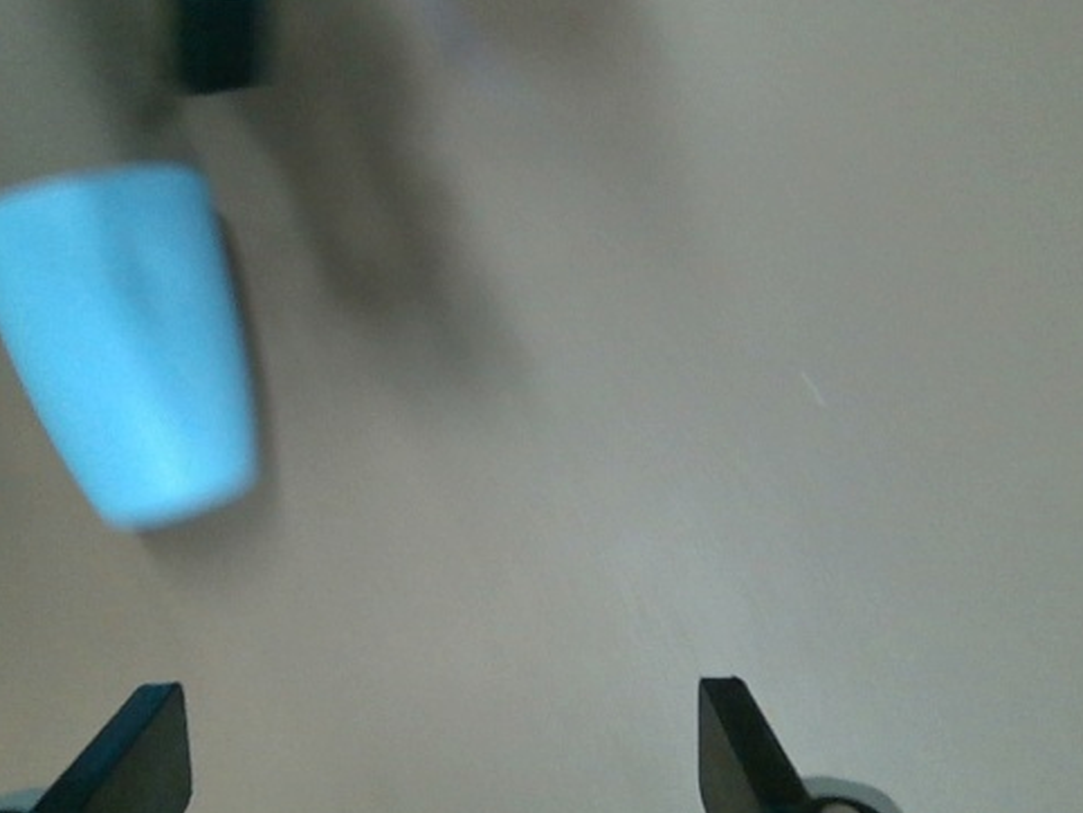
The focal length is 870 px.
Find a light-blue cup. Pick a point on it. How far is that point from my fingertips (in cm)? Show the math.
Where the fingertips would meet: at (445, 695), depth ~ 16.4 cm
Light-blue cup: at (99, 268), depth ~ 25.1 cm
Ahead = object depth - fingertip depth = 25.1 - 16.4 = 8.7 cm
Right of the fingertips ~ -10.6 cm
Down from the fingertips ~ -9.2 cm
Total distance = sqrt(ahead**2 + right**2 + down**2) = sqrt(8.7**2 + (-10.6)**2 + (-9.2)**2) = 16.5 cm
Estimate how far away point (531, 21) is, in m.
0.325
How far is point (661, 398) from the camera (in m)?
0.329
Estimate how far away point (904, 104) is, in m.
0.322
